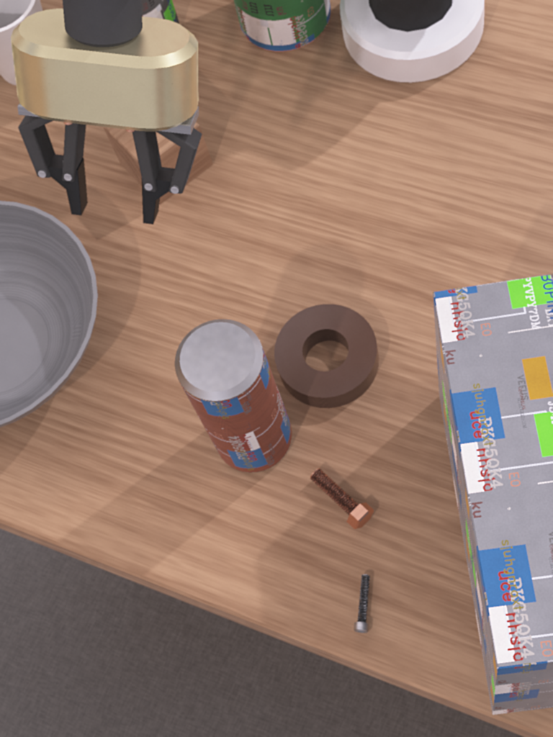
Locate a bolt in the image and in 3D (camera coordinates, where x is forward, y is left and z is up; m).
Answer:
(363, 606), at (0.759, -0.055, -0.150)

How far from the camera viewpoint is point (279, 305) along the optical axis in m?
0.86

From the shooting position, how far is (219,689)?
5.311 ft

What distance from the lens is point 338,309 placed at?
834mm

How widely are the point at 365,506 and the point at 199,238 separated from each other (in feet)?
0.81

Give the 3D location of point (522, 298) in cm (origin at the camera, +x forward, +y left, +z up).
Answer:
(67.0, -13.7, 3.9)

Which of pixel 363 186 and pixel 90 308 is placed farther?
pixel 363 186

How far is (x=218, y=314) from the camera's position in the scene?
86.8 centimetres

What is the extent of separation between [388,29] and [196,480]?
1.215 feet

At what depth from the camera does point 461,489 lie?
27.32 inches

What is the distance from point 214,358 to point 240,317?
0.16m

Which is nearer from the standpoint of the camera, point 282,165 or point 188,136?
point 188,136

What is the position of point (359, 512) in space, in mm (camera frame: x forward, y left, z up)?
(775, -54, -93)

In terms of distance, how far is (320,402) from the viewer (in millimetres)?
817

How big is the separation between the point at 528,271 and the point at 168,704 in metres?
0.99

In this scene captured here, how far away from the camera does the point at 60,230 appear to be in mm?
853

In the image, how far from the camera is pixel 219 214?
0.90 metres

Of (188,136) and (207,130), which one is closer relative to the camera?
(188,136)
